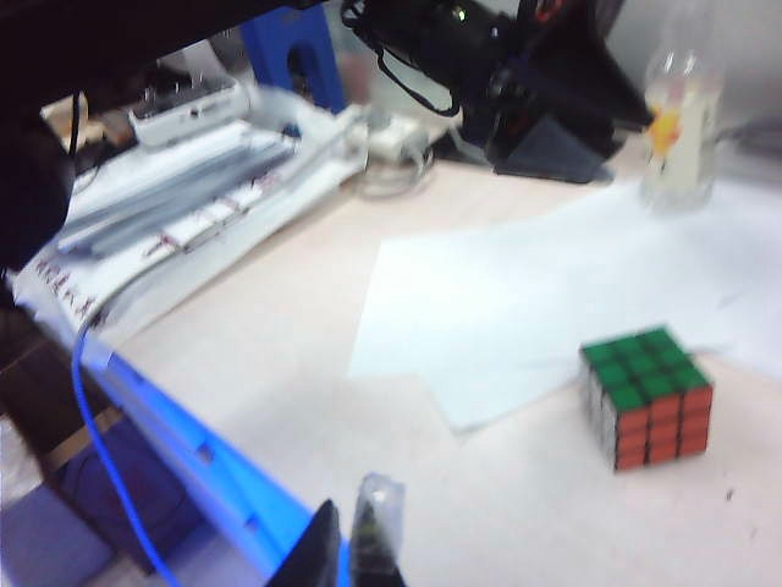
Query: Depth estimate for the cube, please. (Unit: cm) Leave out the unit.
Result: 32.1
Query: What left-right shift would put the TCP in line with the cube? (Unit: cm) Leave out the unit. Count right as positive.
Result: +14.9
